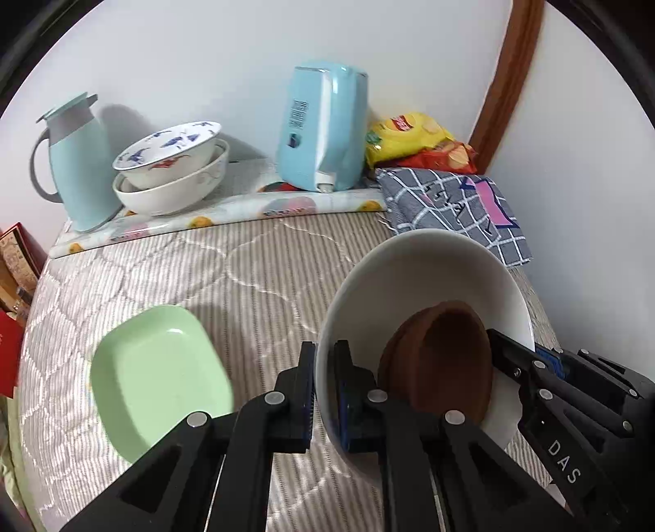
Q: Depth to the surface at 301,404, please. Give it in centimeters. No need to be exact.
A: It's about 8 cm away.
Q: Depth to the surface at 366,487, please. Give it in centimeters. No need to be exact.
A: It's about 18 cm away.
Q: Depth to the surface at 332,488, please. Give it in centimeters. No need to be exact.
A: It's about 17 cm away.
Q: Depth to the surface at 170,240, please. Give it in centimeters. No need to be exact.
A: It's about 31 cm away.
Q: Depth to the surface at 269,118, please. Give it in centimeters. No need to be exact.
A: It's about 39 cm away.
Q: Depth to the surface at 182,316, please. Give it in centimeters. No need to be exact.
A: It's about 21 cm away.
